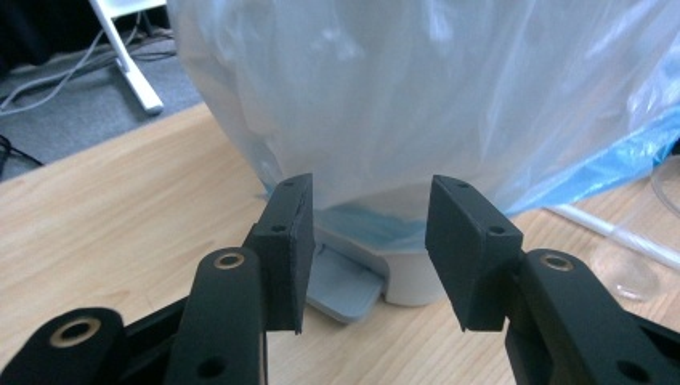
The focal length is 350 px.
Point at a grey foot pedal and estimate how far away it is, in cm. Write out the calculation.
Pixel: (345, 284)
Endpoints: (324, 313), (353, 261)
Size in pixels = sqrt((353 - 324)^2 + (313 - 261)^2) = 60 px
True size: about 4.0 cm
Depth = focal length * true size / size in pixels = 350 * 4.0 / 60 = 23.3 cm
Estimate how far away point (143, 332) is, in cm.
6.2
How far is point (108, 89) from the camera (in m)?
1.52
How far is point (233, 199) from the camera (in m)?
0.32
